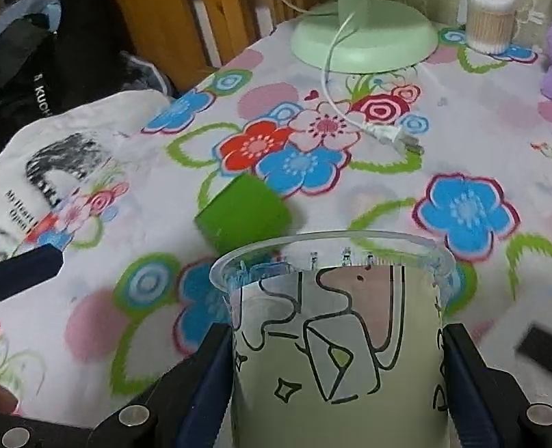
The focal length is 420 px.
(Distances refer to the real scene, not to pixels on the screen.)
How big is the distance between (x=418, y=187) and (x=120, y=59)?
85.8 cm

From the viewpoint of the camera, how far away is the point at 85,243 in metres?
0.340

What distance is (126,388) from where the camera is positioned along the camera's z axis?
25.2 cm

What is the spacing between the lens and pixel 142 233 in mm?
333

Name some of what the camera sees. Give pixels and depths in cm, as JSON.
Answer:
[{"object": "white packet", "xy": [546, 348], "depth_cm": 15.4}, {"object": "pale green cartoon sleeve", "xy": [340, 375], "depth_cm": 8.8}]

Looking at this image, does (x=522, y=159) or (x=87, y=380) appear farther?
(x=522, y=159)

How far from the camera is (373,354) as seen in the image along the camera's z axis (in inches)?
3.51

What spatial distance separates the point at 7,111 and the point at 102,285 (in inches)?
26.87

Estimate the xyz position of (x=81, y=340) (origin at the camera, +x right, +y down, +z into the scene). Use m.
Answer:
(-0.147, 0.084, 0.281)

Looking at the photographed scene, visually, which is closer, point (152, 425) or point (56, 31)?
point (152, 425)

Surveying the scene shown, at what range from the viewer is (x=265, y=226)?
0.879 feet

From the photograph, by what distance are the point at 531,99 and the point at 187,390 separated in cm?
41.5

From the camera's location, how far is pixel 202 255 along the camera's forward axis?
12.12 inches

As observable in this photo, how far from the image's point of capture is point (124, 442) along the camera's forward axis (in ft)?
0.226

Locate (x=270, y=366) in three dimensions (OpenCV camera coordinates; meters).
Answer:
(-0.002, 0.033, 0.095)

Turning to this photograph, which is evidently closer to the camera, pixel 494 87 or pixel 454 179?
pixel 454 179

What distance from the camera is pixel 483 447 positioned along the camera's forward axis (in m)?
0.070

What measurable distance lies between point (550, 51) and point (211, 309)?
392 mm
